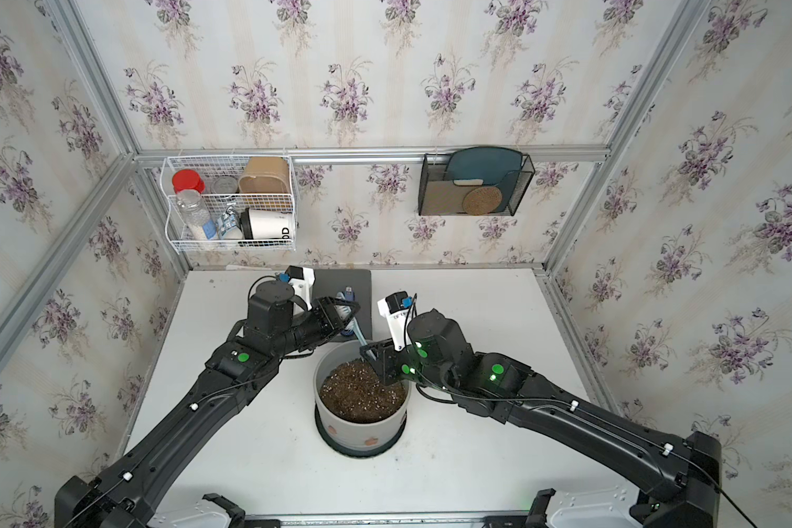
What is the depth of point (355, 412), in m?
0.812
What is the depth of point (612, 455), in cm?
43.7
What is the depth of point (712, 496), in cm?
38.6
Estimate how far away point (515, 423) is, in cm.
49.2
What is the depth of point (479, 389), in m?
0.495
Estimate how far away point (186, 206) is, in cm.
85.4
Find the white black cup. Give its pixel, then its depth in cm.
(256, 224), 95.0 cm
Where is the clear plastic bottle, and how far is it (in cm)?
(194, 215), 92.5 cm
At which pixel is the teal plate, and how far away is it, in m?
(501, 172), 0.953 m
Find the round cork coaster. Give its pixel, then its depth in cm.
(478, 200), 98.7 cm
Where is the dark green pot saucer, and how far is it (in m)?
(357, 452), 0.834 m
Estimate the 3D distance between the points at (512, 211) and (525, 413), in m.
0.709
